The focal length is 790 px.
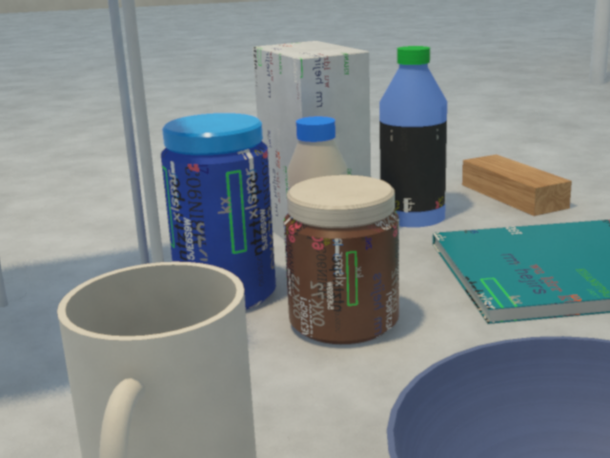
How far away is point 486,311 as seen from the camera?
54.7 centimetres

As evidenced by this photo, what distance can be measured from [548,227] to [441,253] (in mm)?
101

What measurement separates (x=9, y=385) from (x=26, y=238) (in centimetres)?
27.7

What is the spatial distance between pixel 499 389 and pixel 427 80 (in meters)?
0.36

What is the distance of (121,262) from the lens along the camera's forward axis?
0.68 metres

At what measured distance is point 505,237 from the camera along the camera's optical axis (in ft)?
2.17

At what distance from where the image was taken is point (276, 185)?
705mm

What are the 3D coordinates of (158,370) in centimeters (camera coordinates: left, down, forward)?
(5.7, 5.5, 30.7)

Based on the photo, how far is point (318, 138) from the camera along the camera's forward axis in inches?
23.30

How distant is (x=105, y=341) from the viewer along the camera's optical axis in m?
0.30

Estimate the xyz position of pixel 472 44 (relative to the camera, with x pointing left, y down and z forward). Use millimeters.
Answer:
(-419, -462, 1954)

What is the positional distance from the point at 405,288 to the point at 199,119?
200mm

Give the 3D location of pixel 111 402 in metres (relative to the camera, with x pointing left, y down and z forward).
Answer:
(0.070, 0.063, 0.291)

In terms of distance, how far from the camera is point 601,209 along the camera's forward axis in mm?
754

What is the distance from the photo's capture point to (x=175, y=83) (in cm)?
154.8

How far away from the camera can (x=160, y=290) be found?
375 mm

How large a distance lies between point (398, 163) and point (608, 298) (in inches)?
9.36

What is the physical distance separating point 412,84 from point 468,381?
0.36 meters
